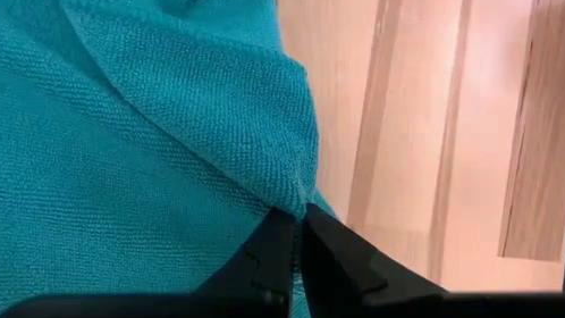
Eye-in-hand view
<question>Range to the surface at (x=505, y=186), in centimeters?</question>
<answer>around 19.2 centimeters</answer>
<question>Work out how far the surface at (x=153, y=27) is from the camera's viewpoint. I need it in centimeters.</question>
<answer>around 10.8 centimeters</answer>
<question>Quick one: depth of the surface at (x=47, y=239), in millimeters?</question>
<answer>around 103 millimeters</answer>
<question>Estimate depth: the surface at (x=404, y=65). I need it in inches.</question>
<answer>around 6.6 inches</answer>
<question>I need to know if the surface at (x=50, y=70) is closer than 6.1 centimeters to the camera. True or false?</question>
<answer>false</answer>
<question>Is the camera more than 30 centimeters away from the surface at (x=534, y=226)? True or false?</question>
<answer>false</answer>
